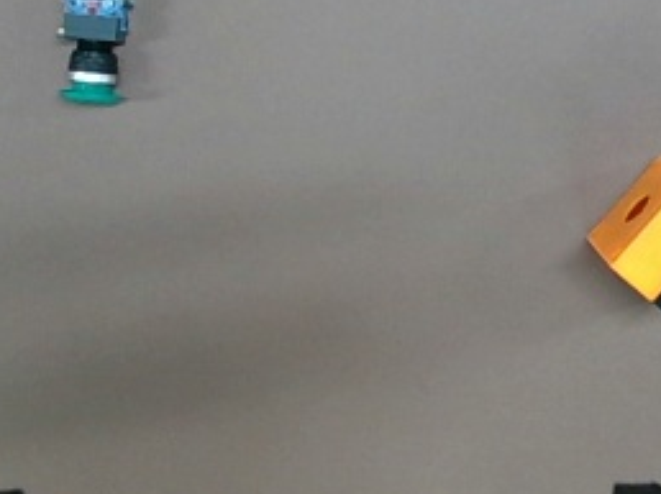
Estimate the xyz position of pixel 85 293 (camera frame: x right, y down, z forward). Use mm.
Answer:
(-160, 29, 668)

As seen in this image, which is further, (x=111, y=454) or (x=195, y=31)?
(x=111, y=454)

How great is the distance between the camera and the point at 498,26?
2.005 ft

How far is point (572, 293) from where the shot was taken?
651mm

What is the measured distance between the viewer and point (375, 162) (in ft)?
2.089

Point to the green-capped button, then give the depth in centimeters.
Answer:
(93, 44), 61.0 centimeters

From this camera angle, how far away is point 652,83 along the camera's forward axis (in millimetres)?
614

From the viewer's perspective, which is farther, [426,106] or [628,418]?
[628,418]

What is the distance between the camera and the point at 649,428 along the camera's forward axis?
672mm

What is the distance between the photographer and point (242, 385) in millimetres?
678

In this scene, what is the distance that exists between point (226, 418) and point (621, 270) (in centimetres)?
28.2

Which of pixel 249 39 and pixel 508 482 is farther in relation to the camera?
pixel 508 482

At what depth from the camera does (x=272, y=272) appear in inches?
25.91

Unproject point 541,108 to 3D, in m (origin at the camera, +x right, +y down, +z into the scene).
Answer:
(0.135, -0.089, 0.622)

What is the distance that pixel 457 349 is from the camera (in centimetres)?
66.5

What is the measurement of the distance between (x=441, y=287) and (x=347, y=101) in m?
0.138

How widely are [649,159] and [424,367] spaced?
0.660ft

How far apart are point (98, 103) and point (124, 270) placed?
110 millimetres
